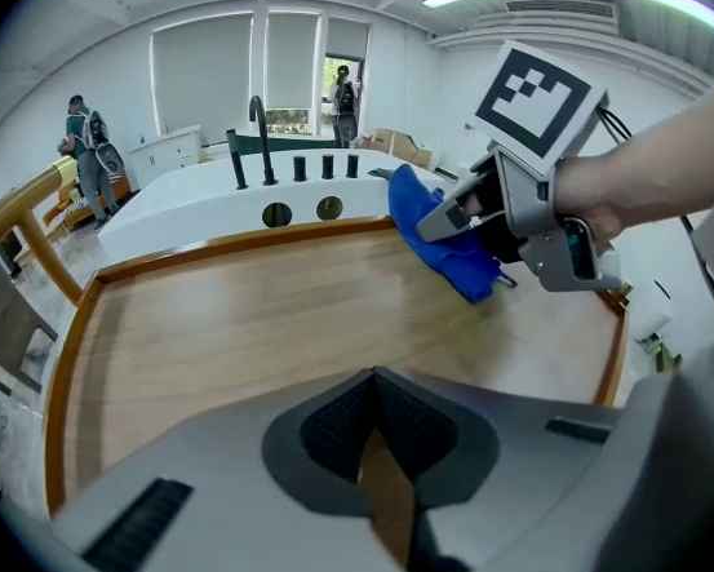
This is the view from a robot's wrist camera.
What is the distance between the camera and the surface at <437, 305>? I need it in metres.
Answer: 0.158
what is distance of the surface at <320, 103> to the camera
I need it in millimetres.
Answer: 2410
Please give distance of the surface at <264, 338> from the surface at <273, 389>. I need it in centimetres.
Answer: 3.4
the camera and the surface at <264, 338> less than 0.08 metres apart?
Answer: No.
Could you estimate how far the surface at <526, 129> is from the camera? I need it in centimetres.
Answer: 6.5
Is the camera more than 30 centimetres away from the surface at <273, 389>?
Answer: No.
